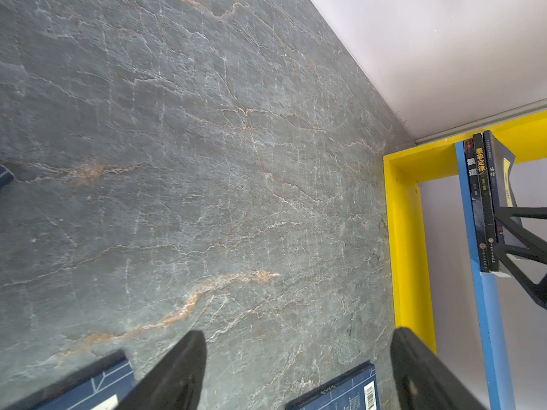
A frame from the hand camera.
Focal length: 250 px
larger camera distance the surface at 332,228 or the surface at 290,298 = surface at 332,228
farther of the surface at 21,405 and the surface at 151,331 = surface at 151,331
estimated depth of the surface at 116,145 (centimeters) = 19
